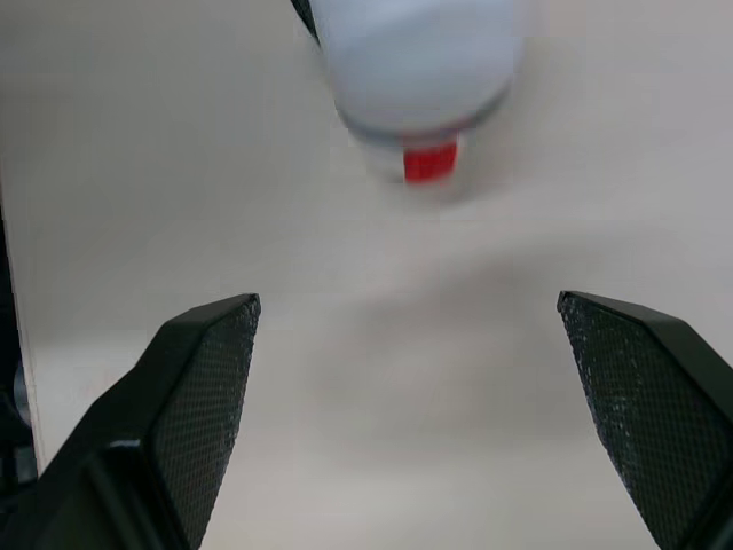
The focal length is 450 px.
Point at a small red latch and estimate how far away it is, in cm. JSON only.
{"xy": [431, 163], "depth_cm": 14.0}
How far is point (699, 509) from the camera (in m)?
0.06
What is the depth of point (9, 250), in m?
0.21
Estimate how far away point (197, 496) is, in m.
0.07
